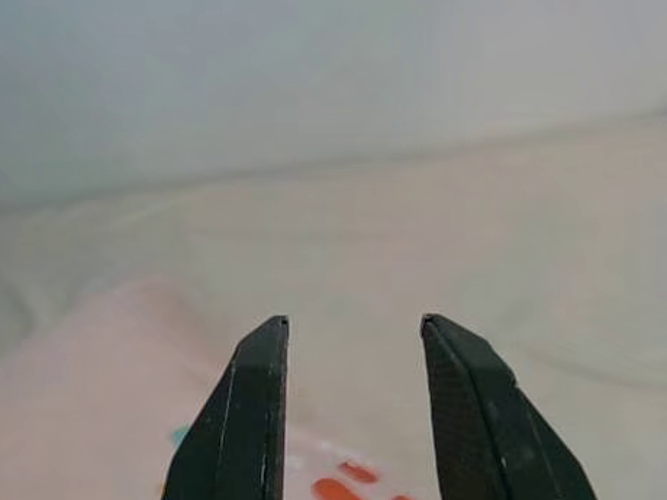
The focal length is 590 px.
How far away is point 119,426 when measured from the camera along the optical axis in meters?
0.352

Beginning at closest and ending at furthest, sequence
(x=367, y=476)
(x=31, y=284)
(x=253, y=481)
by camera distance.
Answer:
1. (x=253, y=481)
2. (x=367, y=476)
3. (x=31, y=284)

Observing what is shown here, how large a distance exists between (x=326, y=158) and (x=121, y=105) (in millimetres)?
323

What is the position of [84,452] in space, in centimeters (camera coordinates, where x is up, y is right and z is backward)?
(-12.1, -14.8, -33.5)

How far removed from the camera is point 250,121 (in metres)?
0.886

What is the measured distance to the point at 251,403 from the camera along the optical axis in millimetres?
81

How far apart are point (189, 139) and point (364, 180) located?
0.916 ft

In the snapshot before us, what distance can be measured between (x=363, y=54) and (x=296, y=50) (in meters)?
0.096

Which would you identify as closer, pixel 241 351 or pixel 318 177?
pixel 241 351

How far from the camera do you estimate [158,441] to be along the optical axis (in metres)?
0.336

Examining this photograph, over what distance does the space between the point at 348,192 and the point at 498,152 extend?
0.231 m

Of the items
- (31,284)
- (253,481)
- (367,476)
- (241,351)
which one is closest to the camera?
(253,481)

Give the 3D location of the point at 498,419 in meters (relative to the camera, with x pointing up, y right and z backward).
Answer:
(-0.023, 0.022, -0.079)

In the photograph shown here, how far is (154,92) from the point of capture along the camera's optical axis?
0.856 m

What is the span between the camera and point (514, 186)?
0.818 m

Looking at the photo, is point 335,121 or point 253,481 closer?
point 253,481

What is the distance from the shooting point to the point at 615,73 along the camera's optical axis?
0.887m

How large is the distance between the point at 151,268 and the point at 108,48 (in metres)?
0.327

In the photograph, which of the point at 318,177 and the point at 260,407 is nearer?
the point at 260,407

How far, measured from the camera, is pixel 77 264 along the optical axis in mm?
801

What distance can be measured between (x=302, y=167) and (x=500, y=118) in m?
0.312

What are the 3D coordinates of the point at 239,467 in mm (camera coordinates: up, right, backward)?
(-27, -12, -71)

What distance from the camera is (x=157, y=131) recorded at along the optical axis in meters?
0.885
